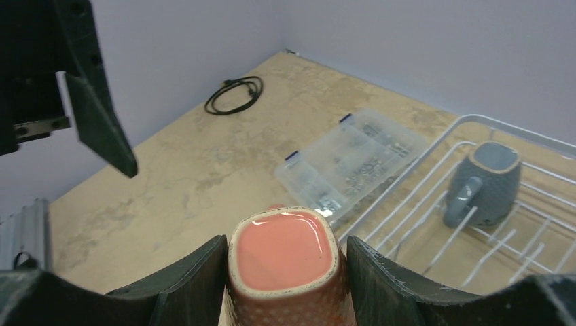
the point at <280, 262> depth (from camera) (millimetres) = 127
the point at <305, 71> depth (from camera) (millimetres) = 737
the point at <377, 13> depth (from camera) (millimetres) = 526
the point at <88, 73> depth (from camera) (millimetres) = 190
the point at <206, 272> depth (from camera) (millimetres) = 94
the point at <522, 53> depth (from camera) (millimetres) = 379
